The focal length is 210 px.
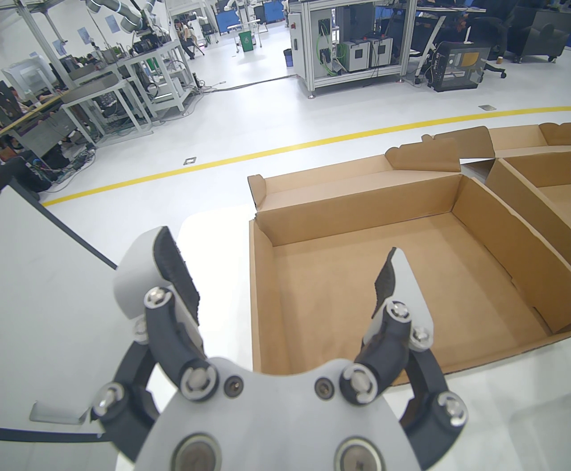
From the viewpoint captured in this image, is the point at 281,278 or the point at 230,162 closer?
the point at 281,278

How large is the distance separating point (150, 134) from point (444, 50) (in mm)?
3702

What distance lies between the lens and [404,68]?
2.45m

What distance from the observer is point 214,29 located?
5.56 m

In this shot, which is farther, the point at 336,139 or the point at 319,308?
the point at 336,139

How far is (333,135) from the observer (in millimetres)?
1959

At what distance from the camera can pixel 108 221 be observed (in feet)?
5.82

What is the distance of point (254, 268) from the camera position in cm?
24.3

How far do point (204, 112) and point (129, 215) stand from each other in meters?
2.07

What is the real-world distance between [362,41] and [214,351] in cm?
329.7

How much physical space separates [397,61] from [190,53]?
4.97 meters

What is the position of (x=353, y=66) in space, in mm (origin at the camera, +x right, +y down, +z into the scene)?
(883, -2015, 2405)

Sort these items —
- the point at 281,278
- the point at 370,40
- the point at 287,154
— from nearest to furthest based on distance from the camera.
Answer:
the point at 281,278, the point at 287,154, the point at 370,40

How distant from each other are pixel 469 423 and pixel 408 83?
346.1 cm

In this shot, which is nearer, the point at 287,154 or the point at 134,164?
the point at 287,154

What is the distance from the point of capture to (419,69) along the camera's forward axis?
2379 millimetres

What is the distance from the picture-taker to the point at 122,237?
1588mm

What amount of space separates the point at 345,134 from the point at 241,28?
6.14 meters

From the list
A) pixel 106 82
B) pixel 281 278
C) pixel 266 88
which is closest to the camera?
pixel 281 278

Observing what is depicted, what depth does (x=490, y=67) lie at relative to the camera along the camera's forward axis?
2450mm

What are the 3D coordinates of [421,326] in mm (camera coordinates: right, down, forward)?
(56, 34, 81)

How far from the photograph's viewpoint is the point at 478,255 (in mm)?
275

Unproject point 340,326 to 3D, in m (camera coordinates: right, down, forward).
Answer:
(0.075, 0.106, 0.252)
